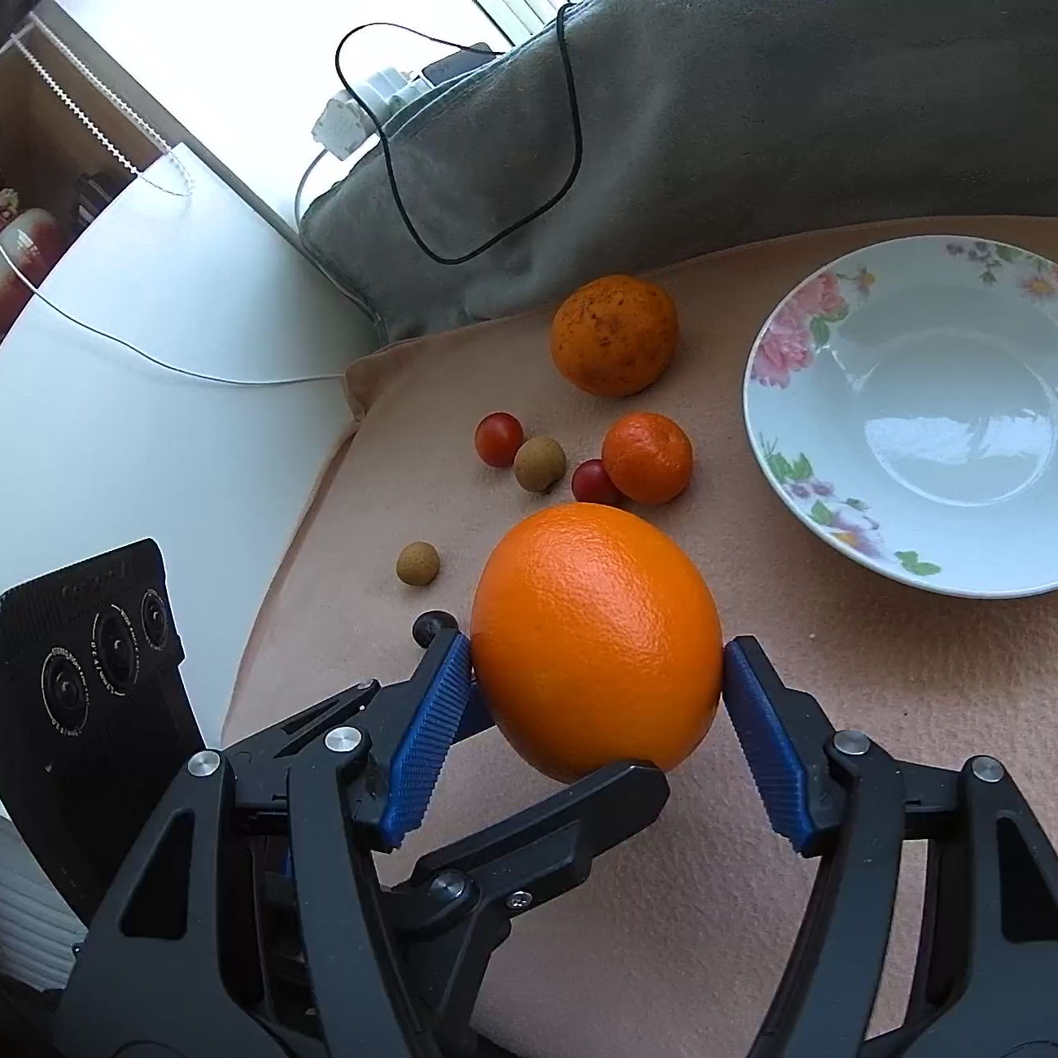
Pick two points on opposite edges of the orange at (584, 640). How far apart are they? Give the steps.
Physical span ≈ 5.9 cm
Edge pixels: (471, 654), (720, 624)
Span in the image = sqrt((720 - 471)^2 + (654 - 624)^2) = 251 px
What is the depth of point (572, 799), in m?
0.083
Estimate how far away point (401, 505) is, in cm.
35.1
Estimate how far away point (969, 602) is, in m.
0.130
